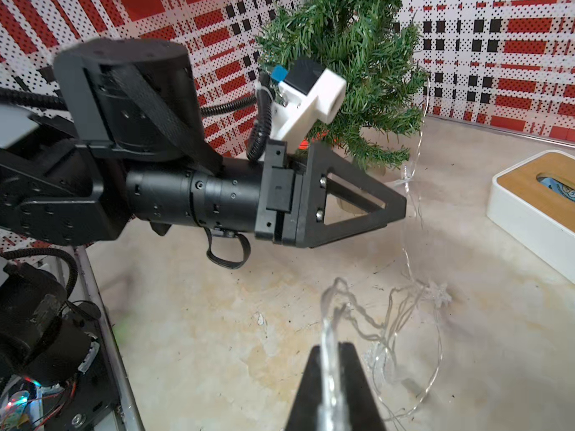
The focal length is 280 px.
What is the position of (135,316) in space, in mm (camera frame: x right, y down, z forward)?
(-220, 139, 459)

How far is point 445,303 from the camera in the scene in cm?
32.1

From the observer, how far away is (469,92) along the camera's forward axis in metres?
0.572

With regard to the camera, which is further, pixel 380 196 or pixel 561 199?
pixel 561 199

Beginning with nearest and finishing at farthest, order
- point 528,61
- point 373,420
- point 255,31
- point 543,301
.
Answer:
point 373,420 < point 543,301 < point 528,61 < point 255,31

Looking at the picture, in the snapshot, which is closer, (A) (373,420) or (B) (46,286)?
(A) (373,420)

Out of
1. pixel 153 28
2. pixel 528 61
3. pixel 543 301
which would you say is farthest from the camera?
pixel 153 28

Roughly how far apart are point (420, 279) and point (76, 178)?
0.362 meters

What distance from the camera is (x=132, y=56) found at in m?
0.168

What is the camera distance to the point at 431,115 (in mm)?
671

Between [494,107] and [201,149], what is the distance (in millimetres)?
645

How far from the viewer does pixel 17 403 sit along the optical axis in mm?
377

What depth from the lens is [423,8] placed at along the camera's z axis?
21.73 inches

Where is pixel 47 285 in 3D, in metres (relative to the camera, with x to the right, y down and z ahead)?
(-0.261, 0.072, 0.359)

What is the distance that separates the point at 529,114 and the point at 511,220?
32.3 cm

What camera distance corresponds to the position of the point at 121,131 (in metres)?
0.185

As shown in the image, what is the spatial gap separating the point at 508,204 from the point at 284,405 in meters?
0.359

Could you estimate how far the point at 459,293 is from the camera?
323 mm

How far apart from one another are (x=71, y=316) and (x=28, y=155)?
0.346 m

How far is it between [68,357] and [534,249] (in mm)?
590

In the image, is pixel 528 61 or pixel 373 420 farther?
pixel 528 61

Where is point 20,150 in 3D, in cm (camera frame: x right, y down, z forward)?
(-16.8, -3.9, 20.8)

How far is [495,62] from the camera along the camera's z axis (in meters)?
0.501
